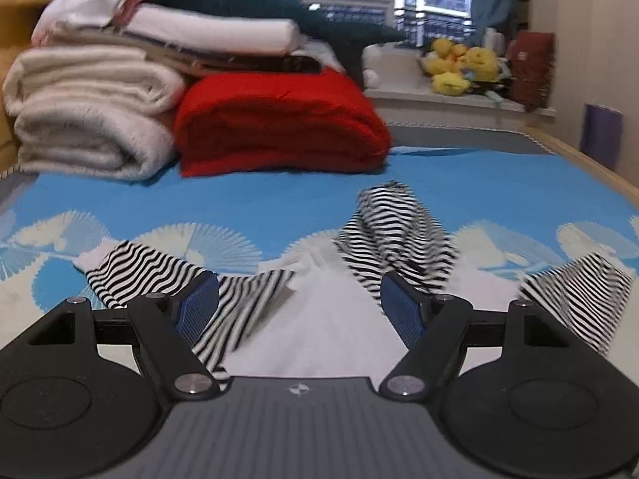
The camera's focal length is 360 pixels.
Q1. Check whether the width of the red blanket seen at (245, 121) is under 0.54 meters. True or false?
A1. true

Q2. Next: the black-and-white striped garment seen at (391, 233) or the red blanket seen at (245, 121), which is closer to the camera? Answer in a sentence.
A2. In the depth comparison of the black-and-white striped garment seen at (391, 233) and the red blanket seen at (245, 121), the closer one is the black-and-white striped garment.

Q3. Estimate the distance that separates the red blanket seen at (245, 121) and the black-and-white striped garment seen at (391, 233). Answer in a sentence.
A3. From the red blanket seen at (245, 121) to the black-and-white striped garment seen at (391, 233) it is 46.4 centimeters.

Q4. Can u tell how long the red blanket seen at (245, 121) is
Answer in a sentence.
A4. Taking its longest dimension, the red blanket seen at (245, 121) measures about 54.1 centimeters.

